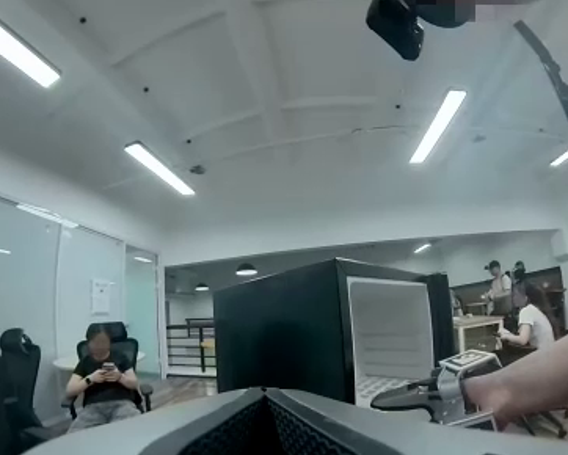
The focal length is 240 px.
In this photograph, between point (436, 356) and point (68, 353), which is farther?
point (68, 353)

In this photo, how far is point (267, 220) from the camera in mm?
4073

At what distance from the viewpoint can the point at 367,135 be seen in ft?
12.358

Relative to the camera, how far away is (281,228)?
13.106ft

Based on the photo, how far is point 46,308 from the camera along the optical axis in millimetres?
1739

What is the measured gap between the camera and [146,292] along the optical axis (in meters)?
3.636

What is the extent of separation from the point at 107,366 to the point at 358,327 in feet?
5.429

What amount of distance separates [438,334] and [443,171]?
175.52 inches

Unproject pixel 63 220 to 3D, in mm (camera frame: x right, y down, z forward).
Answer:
(-2670, -211, 2256)

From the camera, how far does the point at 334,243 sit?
380.9 cm

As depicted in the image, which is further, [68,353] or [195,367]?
[195,367]

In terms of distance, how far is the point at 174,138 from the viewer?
11.042ft

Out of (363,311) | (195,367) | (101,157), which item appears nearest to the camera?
(363,311)

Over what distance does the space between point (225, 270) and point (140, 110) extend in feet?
10.298

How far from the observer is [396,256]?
430.3cm

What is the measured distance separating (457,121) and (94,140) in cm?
508.5

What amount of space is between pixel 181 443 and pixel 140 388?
2027mm

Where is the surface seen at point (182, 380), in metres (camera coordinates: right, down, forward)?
(-1.739, 2.605, 3.322)

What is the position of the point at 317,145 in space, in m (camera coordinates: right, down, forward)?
(0.555, -1.354, 3.912)

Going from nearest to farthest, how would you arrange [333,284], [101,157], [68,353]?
[333,284] < [68,353] < [101,157]

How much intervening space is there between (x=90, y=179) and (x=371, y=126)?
4.199m

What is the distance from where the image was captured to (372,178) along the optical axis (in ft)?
13.383

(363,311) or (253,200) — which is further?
(253,200)
